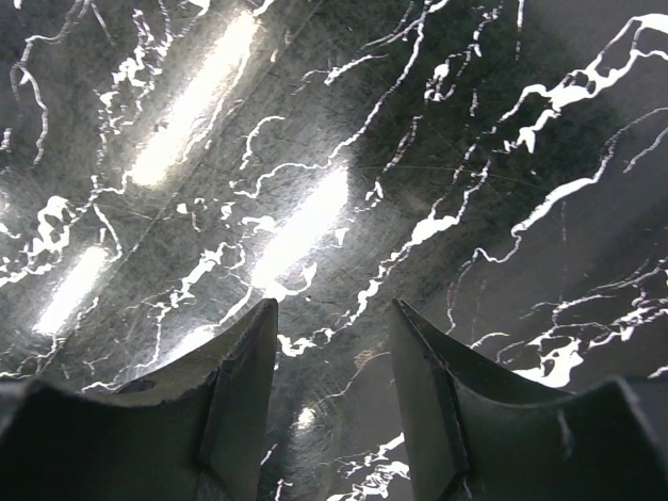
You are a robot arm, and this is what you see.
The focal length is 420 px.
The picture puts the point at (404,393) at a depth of 12.1cm.
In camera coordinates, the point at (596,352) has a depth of 25.7cm.
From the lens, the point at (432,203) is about 23.9cm away.
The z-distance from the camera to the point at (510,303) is 25.4cm.
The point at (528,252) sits 24.1cm from the camera.
